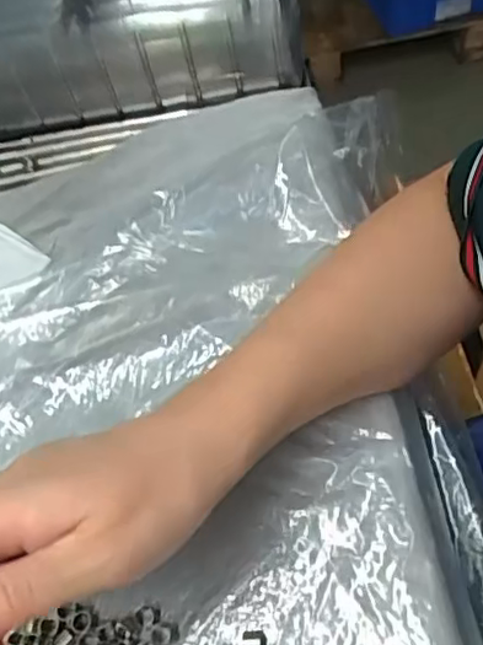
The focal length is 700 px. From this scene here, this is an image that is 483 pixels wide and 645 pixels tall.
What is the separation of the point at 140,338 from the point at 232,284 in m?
0.060

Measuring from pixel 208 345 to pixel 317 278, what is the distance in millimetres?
94

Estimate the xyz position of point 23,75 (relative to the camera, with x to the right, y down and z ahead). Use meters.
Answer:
(-0.145, -0.164, 0.487)

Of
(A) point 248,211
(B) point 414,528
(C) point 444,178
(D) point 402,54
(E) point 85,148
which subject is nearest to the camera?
(B) point 414,528

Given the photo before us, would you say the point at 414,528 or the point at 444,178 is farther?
the point at 444,178

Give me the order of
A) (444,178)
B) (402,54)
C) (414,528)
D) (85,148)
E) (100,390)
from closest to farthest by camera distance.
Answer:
(414,528), (444,178), (100,390), (85,148), (402,54)

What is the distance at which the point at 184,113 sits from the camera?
50.2cm

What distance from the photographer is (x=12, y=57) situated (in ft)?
1.572

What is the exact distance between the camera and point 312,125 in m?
0.443

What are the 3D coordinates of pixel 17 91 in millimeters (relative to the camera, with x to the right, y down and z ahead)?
(-151, -156, 496)

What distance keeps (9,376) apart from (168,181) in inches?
6.37

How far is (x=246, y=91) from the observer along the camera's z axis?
0.497 meters

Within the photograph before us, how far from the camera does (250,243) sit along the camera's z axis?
42.0 cm

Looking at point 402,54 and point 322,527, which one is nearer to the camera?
point 322,527

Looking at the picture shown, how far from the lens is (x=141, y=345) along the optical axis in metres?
0.398

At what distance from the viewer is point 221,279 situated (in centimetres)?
40.0

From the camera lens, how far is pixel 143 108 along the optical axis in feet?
1.653

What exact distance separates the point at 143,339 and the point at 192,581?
0.139 m

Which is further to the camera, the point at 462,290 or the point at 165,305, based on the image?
the point at 165,305

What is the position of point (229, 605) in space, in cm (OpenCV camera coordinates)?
(-0.6, 13.0, 31.3)

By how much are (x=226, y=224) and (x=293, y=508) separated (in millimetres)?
183

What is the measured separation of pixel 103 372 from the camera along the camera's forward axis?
0.392 meters

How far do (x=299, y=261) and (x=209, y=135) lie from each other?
12.0cm
